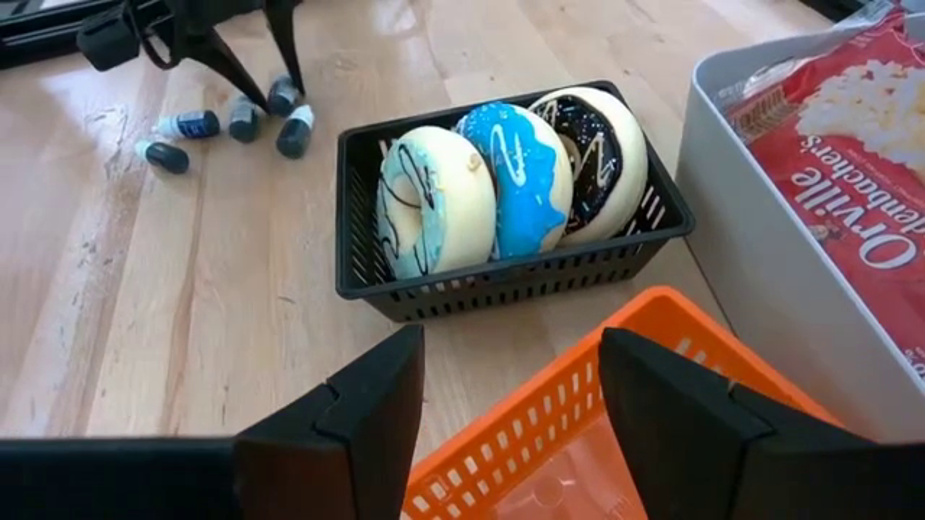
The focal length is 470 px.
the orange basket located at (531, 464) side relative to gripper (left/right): Right.
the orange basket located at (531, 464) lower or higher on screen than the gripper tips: Lower.
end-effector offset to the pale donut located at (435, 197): Left by 23 mm, then up by 13 mm, then forward by 96 mm.
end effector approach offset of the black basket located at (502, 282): 96 mm.
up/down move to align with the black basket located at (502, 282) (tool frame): Down by 25 mm.
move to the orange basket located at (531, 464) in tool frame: Right by 15 mm, then down by 83 mm, then forward by 49 mm.
